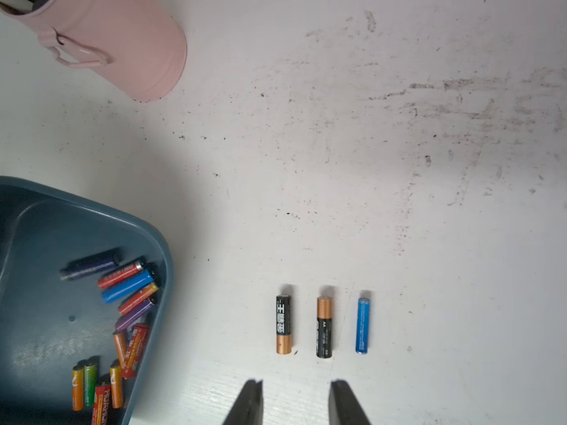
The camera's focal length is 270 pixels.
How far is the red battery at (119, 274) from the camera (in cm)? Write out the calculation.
Real size ≈ 5.4 cm
Edges: (98, 285), (143, 263)
Apparent size = √((143 − 98)² + (285 − 263)²) = 50 px
Depth = focal length × real size / apparent size = 270 × 5.4 / 50 = 29.2 cm
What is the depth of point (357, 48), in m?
0.250
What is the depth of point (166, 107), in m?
0.295
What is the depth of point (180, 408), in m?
0.279
